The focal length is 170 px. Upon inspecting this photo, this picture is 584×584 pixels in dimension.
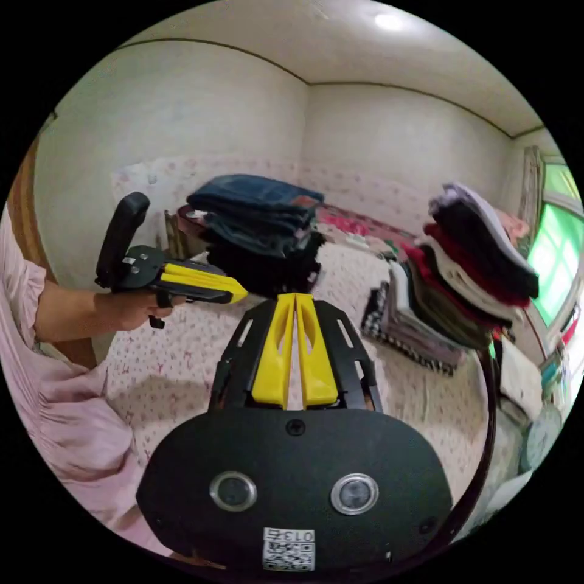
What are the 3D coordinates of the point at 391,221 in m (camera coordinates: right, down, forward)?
(1.212, -0.921, 1.783)

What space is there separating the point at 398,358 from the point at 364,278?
340 mm

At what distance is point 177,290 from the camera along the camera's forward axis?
0.15 meters

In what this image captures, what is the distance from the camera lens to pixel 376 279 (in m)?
0.63

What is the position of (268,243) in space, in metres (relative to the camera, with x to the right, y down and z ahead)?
(-0.058, -0.124, 0.385)

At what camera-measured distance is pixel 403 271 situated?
403 mm

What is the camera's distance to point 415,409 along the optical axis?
264 millimetres

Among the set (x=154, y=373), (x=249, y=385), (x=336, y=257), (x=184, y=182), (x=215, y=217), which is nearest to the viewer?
(x=249, y=385)

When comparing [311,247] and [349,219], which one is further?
[349,219]

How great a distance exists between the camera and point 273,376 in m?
0.07

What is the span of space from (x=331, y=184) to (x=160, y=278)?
2420mm

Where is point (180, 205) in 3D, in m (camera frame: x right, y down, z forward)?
(-1.010, -0.818, 1.207)

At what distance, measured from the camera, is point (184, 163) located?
102.3 cm

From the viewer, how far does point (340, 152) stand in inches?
66.54

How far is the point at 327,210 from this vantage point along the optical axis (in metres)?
1.87

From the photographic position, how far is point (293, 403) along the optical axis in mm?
270

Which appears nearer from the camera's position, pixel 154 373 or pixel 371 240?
pixel 154 373

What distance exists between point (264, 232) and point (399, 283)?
1.126 ft

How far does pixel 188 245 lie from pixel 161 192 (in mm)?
565

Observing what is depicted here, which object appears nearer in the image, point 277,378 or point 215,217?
point 277,378

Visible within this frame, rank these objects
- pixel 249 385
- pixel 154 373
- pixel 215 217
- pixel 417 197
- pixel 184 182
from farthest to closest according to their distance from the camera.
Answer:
pixel 417 197
pixel 184 182
pixel 215 217
pixel 154 373
pixel 249 385

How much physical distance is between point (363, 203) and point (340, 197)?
12.20 inches

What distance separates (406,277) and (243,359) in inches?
17.50
